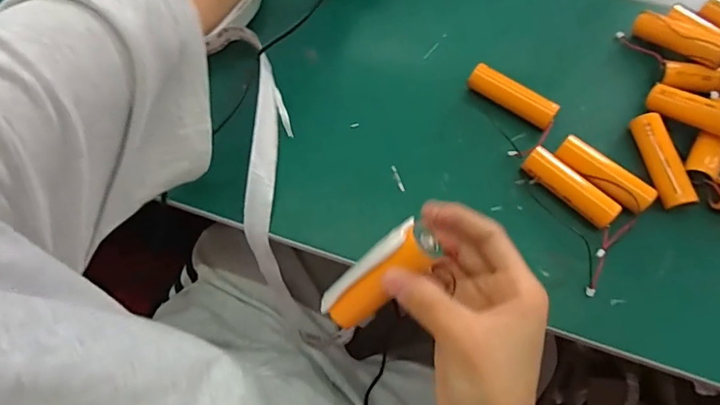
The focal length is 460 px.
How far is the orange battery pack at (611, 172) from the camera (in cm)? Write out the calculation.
Edge pixels: (560, 144), (650, 206)
Real span ≈ 8.1 cm
Apparent span = √((650 − 560)² + (206 − 144)²) = 109 px
Distance from the camera = focal length × real span ÷ apparent span = 460 × 8.1 ÷ 109 = 34.2 cm
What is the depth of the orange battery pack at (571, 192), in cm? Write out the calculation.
Edge pixels: (529, 155), (613, 220)
Real span ≈ 7.8 cm
Apparent span = √((613 − 529)² + (220 − 155)²) = 106 px
Distance from the camera = focal length × real span ÷ apparent span = 460 × 7.8 ÷ 106 = 33.8 cm
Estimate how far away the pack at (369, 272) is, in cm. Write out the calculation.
Edge pixels: (329, 318), (431, 234)
Real span ≈ 6.9 cm
Apparent span = √((431 − 329)² + (318 − 234)²) = 132 px
Distance from the camera = focal length × real span ÷ apparent span = 460 × 6.9 ÷ 132 = 24.0 cm
